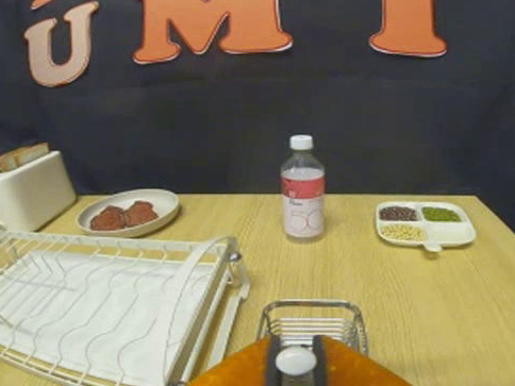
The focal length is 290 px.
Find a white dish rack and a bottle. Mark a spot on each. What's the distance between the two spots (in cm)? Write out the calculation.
White dish rack: at (89, 309), depth: about 30.4 cm
Bottle: at (302, 171), depth: about 39.0 cm
Difference in the image plane: about 32.9 cm
Depth difference = 39.0 - 30.4 = 8.6 cm
Total distance = sqrt(difference in the image plane^2 + depth difference^2) = sqrt(32.9^2 + 8.6^2) = 34.0 cm
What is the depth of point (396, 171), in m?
0.627
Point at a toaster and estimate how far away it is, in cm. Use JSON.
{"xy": [23, 195], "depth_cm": 45.6}
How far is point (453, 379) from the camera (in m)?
0.198
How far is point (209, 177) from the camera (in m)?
0.709
